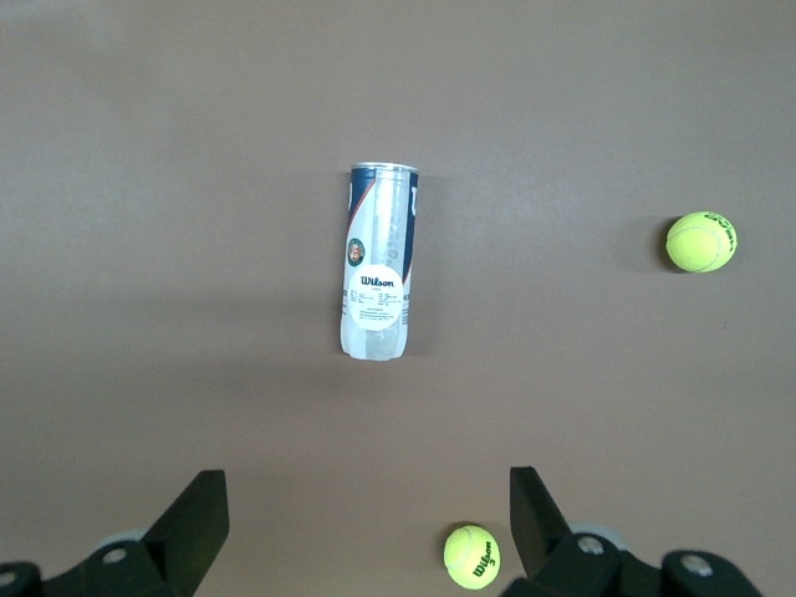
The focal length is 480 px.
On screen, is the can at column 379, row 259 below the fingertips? no
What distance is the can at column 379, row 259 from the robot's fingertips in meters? 0.358
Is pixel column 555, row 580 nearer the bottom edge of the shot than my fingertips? yes
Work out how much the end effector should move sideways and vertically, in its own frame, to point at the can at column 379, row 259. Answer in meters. left by 0.008; up by 0.063
